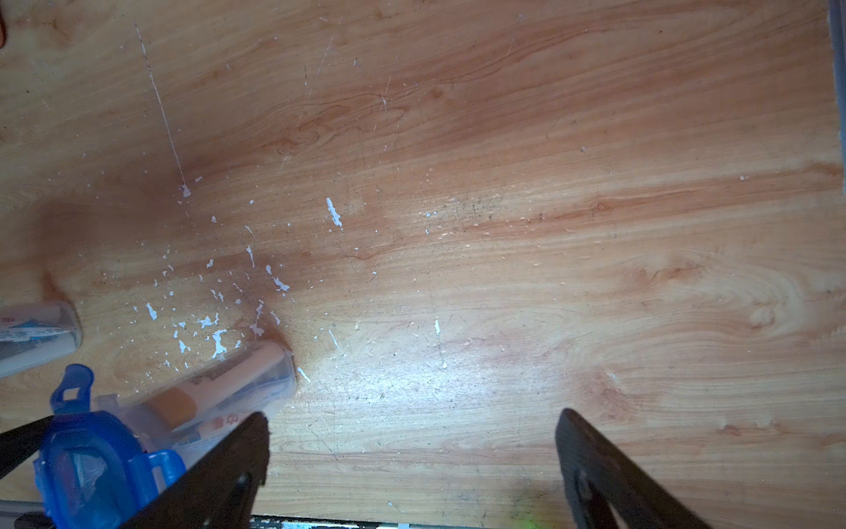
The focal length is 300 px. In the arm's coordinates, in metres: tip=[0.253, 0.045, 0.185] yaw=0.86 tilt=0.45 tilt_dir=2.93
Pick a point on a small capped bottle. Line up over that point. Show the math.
Small capped bottle: pixel (228, 379)
Going straight down, the gripper lands at: (459, 305)
Error right in the picture: about -0.176 m
Error up in the picture: about -0.051 m
Picture right, in the arm's axes = (cos(yaw), sin(yaw)) = (cos(0.86), sin(0.86)) = (0.652, 0.758)
Picture up, in the arm's axes = (-sin(yaw), cos(yaw)) = (-0.758, 0.652)
Move = error right * picture right + error up * picture up = -0.176 * (0.652, 0.758) + (-0.051) * (-0.758, 0.652) = (-0.076, -0.167) m
Target = tip + move = (0.253, 0.045) + (-0.076, -0.167) = (0.177, -0.122) m
Distance to move = sqrt((-0.076)^2 + (-0.167)^2) = 0.183 m
Lined up before moving (within 0.02 m)? 0.183 >= 0.02, so no
